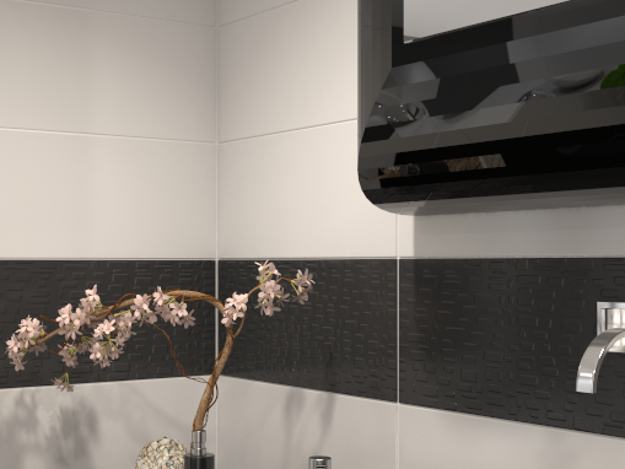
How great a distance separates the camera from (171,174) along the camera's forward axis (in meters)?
2.54

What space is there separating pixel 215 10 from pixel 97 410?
3.27ft

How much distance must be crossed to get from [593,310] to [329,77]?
31.7 inches

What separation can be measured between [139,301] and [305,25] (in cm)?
70

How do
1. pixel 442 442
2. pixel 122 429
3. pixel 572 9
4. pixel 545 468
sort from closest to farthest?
pixel 572 9 → pixel 545 468 → pixel 442 442 → pixel 122 429

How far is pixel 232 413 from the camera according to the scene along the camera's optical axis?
256 centimetres

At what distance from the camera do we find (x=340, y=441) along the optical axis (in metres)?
2.24

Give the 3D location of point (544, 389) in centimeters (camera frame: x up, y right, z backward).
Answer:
(-26, 38, -183)

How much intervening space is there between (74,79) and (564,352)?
1.24 metres

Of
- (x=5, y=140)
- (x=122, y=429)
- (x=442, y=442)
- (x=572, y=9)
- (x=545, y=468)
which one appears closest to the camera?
(x=572, y=9)

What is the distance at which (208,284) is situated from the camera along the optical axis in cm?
260

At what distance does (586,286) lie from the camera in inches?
69.4

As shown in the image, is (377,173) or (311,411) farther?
(311,411)

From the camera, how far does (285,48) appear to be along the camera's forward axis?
2.41 metres

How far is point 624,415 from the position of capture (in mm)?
1702

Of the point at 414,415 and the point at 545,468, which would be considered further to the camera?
the point at 414,415

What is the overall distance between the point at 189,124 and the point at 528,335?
1.07 metres

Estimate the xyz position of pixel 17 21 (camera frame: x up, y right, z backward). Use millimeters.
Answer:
(460, -636, -2320)

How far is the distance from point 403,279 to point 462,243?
17 cm

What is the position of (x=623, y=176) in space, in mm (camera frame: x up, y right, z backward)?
(79, 424, -1538)

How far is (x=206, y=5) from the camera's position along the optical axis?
2619mm

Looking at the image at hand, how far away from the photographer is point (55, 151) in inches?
93.2

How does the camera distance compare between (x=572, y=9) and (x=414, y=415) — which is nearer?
(x=572, y=9)
